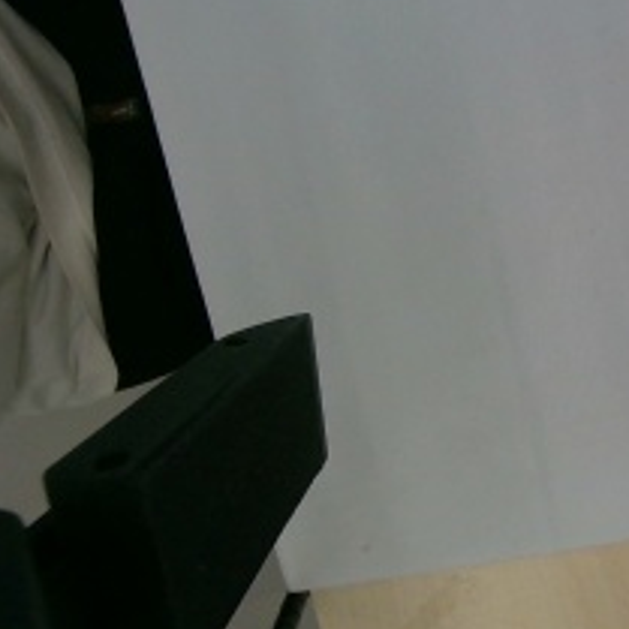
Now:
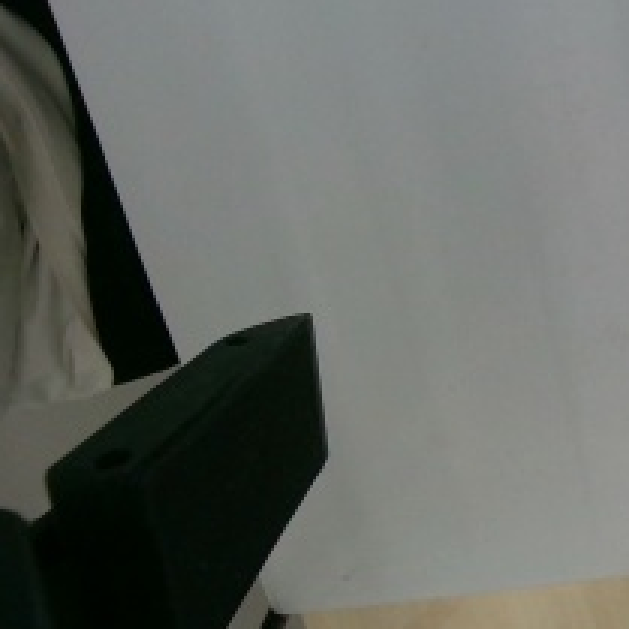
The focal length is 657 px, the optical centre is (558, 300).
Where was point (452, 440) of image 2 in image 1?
[482, 400]
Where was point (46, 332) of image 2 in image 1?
[48, 333]
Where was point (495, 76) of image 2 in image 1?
[531, 52]
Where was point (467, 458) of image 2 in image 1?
[496, 418]
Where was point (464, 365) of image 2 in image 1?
[496, 324]
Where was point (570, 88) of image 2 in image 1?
[599, 63]
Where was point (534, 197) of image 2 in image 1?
[565, 162]
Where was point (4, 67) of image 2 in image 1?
[25, 74]
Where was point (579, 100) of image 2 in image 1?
[608, 74]
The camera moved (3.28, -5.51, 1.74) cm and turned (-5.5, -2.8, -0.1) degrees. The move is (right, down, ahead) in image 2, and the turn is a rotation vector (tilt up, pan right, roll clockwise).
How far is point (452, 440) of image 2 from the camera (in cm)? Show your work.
Match in image 1: (482, 400)
Lens distortion: small
With the camera's turn undone = (482, 400) rotated by (5.5, 2.8, 0.1) degrees = (515, 336)
Parallax in y = 336 - 440 = -104 px
Pixels from centre = 336 - 300 = 36 px
Depth = (focal length * move down - pixels from centre * move ahead) / parallax = (657 * (-5.51) - 36 * 1.74) / (-104) = (-3620.07 - 62.64) / (-104) = -3682.71 / (-104) = 35.4 cm
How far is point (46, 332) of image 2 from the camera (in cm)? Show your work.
Match in image 1: (48, 333)
Lens distortion: too large to triangulate
Depth ≈ 56.1 cm
